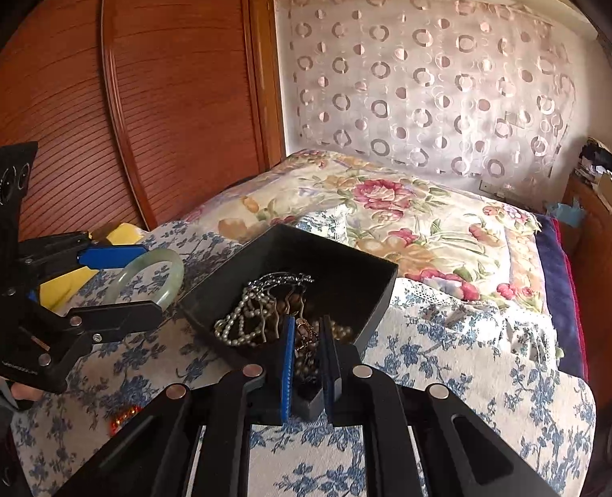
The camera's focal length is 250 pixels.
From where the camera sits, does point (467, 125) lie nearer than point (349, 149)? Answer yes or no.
Yes
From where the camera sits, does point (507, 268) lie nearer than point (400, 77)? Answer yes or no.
Yes
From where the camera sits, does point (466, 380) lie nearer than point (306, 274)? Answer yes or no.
Yes
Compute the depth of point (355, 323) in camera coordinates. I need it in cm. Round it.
20
